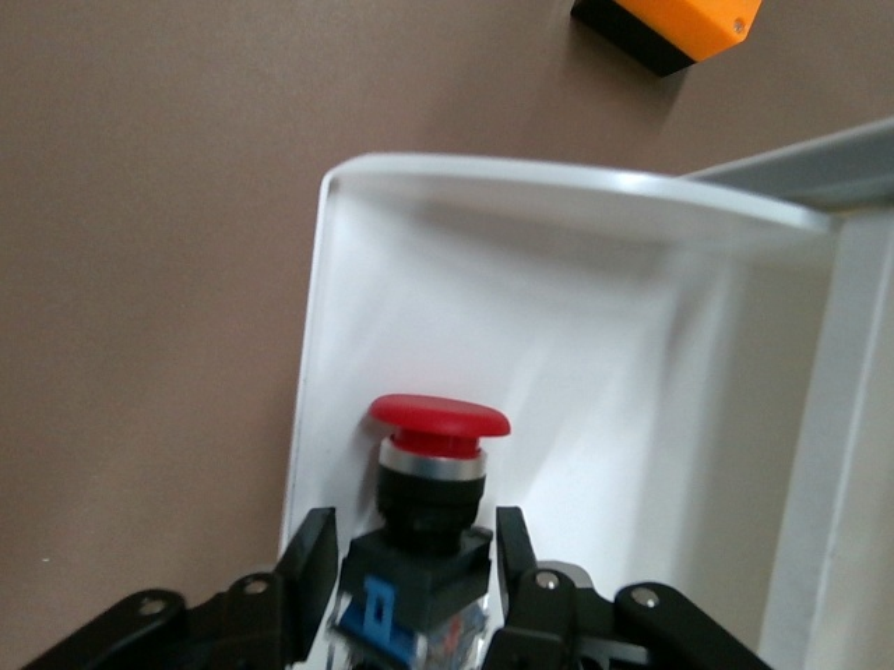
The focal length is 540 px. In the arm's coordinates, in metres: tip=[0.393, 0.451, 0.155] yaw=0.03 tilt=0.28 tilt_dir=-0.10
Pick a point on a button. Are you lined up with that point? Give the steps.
Button: pixel (426, 489)
Where the gripper would land: (414, 533)
Gap right in the picture ≈ 0.000 m
Gap up in the picture ≈ 0.023 m
Picture right, in the arm's axes = (cos(yaw), sin(yaw)) = (cos(0.03), sin(0.03)) = (1.000, 0.030)
Picture up, in the arm's axes = (-sin(yaw), cos(yaw)) = (-0.030, 1.000)
Move = gap right × picture right + gap up × picture up = 0.000 × (1.000, 0.030) + 0.023 × (-0.030, 1.000) = (-0.001, 0.023) m
Target = tip + move = (0.393, 0.451) + (-0.001, 0.023) = (0.392, 0.474) m
Length of the move = √((-0.001)² + 0.023²) = 0.023 m
Lined up (within 0.02 m)? 0.023 ≥ 0.02, so no
